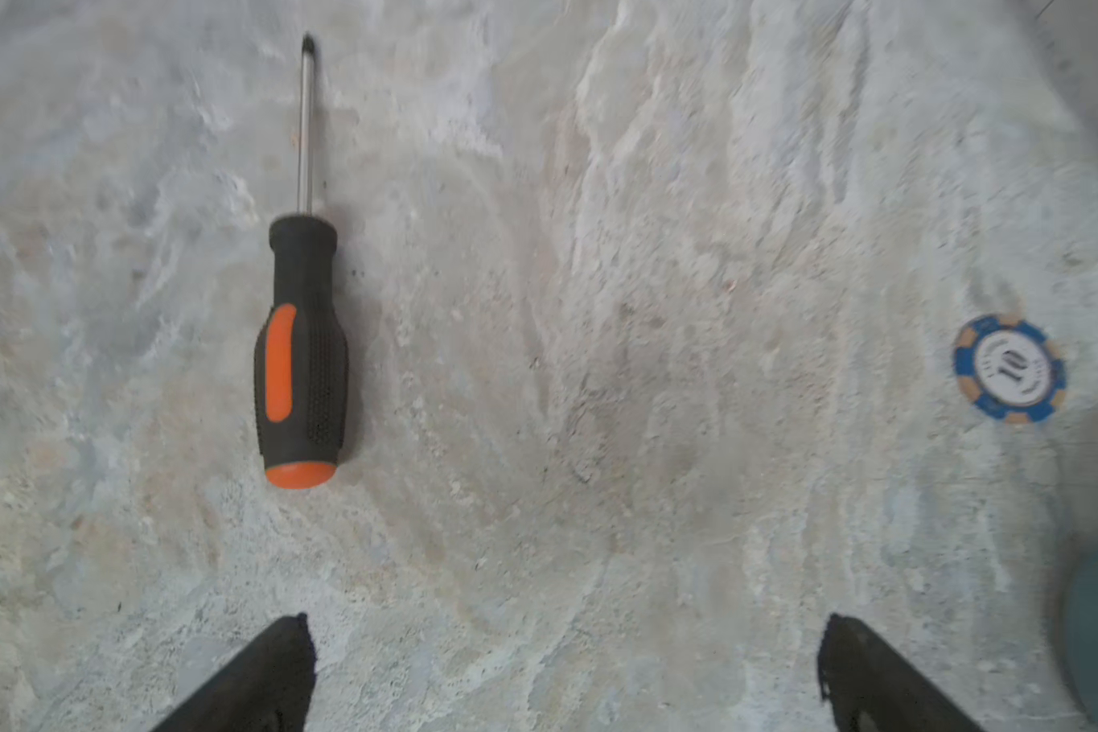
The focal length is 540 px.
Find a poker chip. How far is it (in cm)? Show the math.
Position in the image: (1009, 368)
Endpoints: (953, 362), (1066, 376)
Span in pixels = sqrt((1066 - 953)^2 + (376 - 362)^2) = 114 px
Physical span: about 4.2 cm
Depth = focal length * physical span / span in pixels = 540 * 4.2 / 114 = 19.9 cm
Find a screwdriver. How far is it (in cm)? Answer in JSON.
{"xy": [305, 339], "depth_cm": 18.9}
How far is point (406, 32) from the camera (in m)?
0.266
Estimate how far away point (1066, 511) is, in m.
0.193
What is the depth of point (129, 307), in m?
0.225
